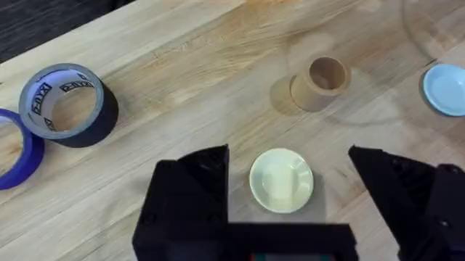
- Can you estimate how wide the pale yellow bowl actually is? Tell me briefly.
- Width-wise, the pale yellow bowl comes in at 7.8 cm.
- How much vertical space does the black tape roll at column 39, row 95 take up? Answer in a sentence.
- As it sits, the black tape roll at column 39, row 95 is 4.9 cm tall.
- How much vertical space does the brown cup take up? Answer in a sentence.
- In this pose, the height of the brown cup is 5.8 cm.
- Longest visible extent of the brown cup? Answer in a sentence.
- Based on the photo, the length of the brown cup is estimated at 7.5 cm.
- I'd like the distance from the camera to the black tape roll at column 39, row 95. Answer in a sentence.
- In this image, the depth of the black tape roll at column 39, row 95 is roughly 31.7 cm.
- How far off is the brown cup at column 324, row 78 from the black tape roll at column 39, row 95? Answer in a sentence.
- As the crow flies, the black tape roll at column 39, row 95 to the brown cup at column 324, row 78 is 36.0 cm.
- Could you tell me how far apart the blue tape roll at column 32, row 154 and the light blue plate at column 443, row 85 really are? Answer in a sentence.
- The blue tape roll at column 32, row 154 and the light blue plate at column 443, row 85 are 55.1 cm apart.
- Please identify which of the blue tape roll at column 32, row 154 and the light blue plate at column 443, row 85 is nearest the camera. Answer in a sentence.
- The nearer to the camera, of the blue tape roll at column 32, row 154 and the light blue plate at column 443, row 85, is the blue tape roll.
